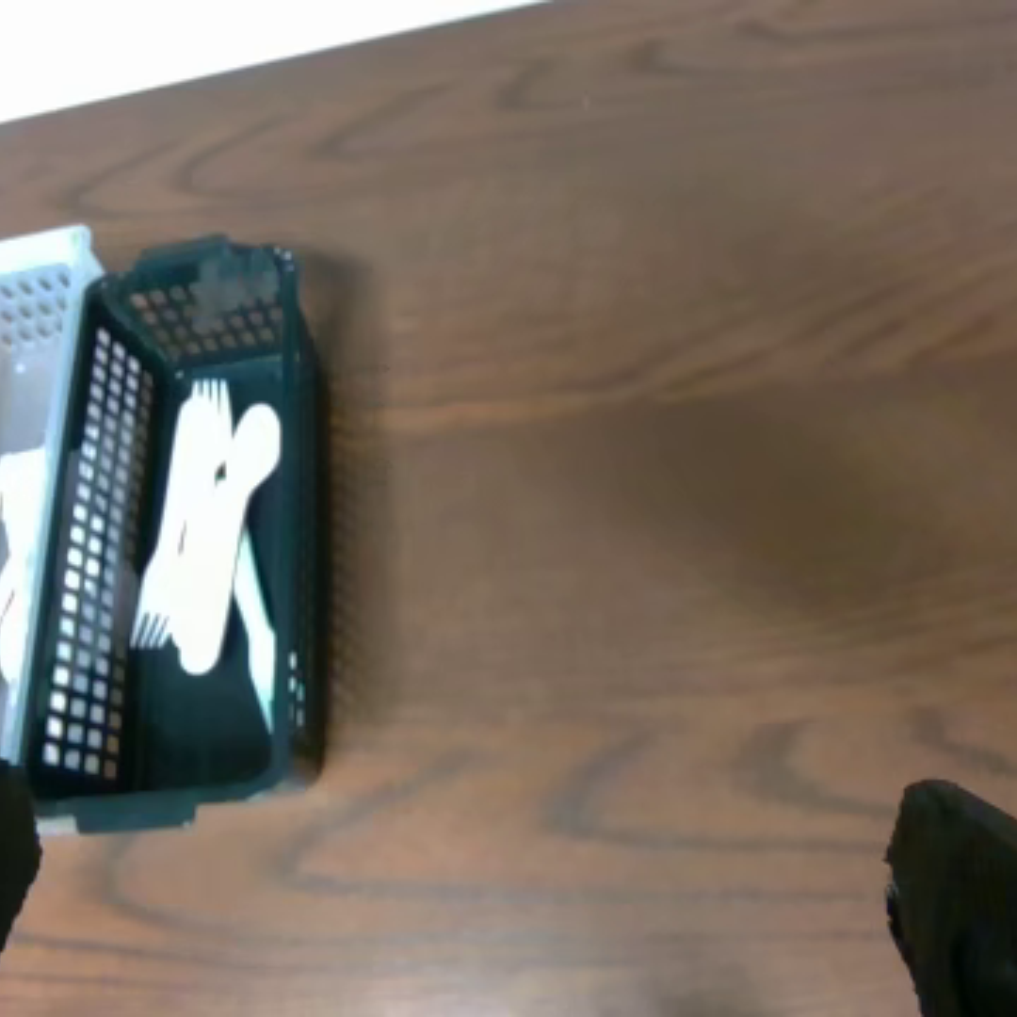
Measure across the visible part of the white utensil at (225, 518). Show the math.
Real span ~ 15.6 cm
Endpoints: (181, 665), (260, 405)
Span in pixels = sqrt((260 - 181)**2 + (665 - 405)**2) = 272 px
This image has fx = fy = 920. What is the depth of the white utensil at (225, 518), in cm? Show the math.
Depth = focal length * real span / span in pixels = 920 * 15.6 / 272 = 52.8 cm
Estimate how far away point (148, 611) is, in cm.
50.5
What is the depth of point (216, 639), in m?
0.48
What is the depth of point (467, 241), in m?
0.58
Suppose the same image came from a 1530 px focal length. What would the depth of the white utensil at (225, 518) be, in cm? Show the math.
Depth = focal length * real span / span in pixels = 1530 * 15.6 / 272 = 87.8 cm
